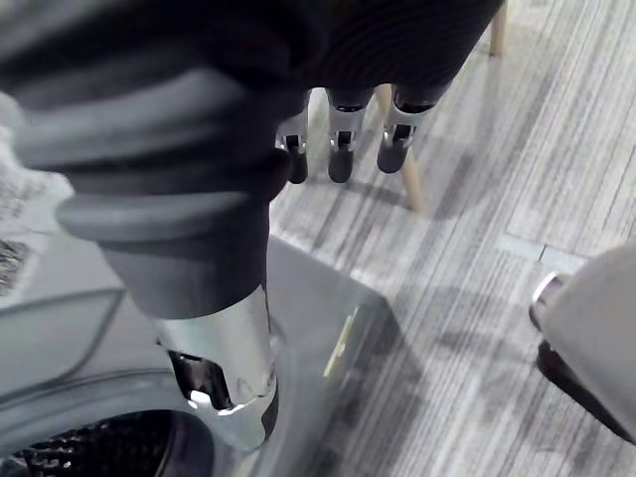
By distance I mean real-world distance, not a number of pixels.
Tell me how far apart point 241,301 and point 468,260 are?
574 mm

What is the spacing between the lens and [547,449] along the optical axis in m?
0.433

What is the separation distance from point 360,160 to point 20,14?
2.356ft

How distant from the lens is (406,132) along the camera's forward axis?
139mm

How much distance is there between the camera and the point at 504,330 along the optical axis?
497 mm

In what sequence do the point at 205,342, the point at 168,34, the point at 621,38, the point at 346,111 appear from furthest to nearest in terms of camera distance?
the point at 621,38
the point at 346,111
the point at 205,342
the point at 168,34

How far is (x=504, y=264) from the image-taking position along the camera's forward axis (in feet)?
1.716

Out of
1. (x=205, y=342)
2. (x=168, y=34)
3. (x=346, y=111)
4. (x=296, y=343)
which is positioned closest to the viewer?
(x=168, y=34)

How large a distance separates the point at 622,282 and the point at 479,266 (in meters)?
0.358

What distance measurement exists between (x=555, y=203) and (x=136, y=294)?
2.135 ft

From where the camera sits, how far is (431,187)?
0.617 meters

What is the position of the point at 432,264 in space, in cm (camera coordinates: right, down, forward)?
(23.5, 2.7, 57.3)

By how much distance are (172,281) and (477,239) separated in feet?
1.961

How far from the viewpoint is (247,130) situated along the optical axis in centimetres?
4.8

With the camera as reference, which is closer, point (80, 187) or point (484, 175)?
point (80, 187)

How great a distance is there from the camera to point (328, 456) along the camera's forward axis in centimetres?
55.8

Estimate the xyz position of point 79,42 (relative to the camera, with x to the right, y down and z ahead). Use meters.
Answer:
(-0.027, -0.024, 0.034)

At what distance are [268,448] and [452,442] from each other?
0.329 m

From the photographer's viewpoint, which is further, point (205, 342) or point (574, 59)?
point (574, 59)

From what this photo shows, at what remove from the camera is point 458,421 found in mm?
487

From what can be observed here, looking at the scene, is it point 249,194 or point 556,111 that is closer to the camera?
point 249,194

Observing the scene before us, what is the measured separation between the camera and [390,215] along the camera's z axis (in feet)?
2.093

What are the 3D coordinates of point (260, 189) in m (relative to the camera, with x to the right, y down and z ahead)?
(-0.009, -0.011, 0.055)
